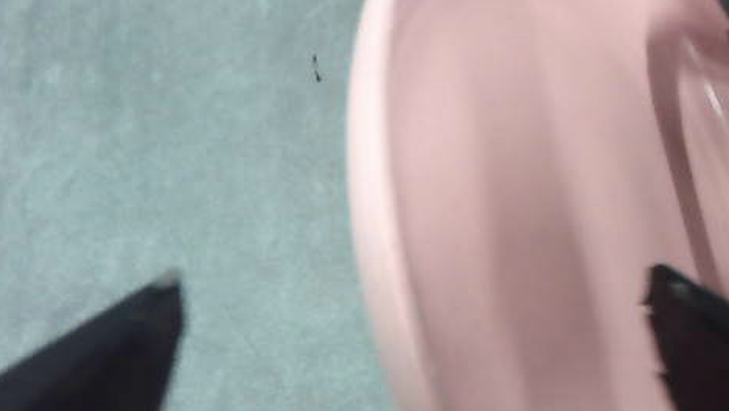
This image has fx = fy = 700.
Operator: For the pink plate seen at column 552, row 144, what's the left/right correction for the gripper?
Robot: Right by 3.7 centimeters.
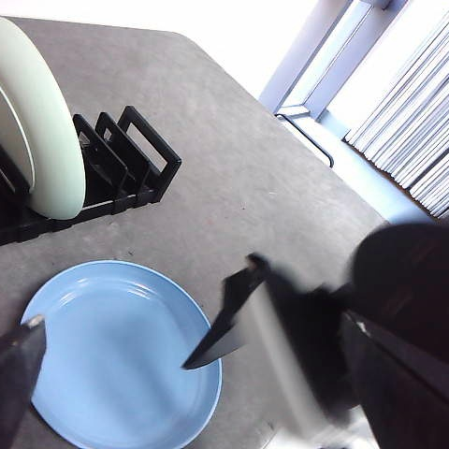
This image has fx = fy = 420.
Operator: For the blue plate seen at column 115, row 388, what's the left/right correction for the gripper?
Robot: Left by 7.4 centimeters.
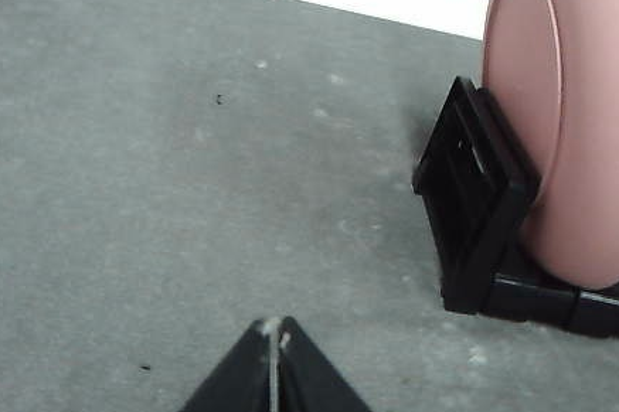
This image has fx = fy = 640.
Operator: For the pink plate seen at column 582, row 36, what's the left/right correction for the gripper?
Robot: Right by 11.8 centimeters.
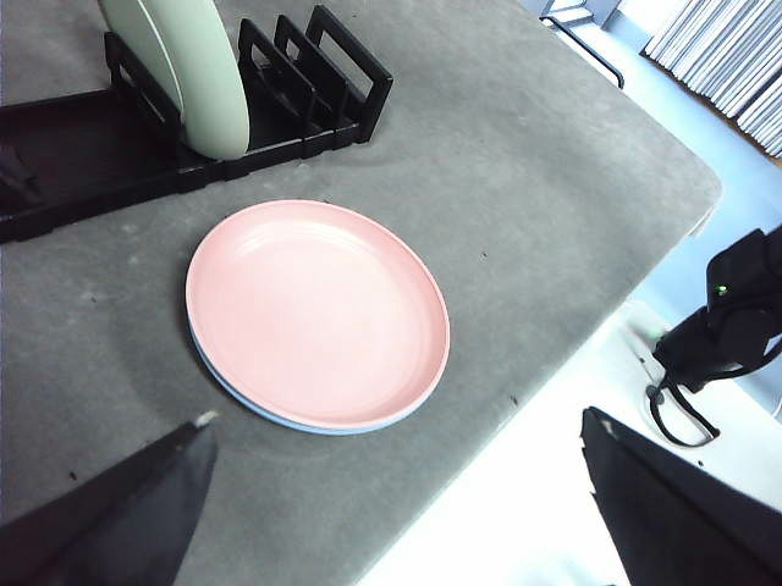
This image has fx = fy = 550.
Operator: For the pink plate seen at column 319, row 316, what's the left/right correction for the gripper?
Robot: Left by 6.5 centimeters.
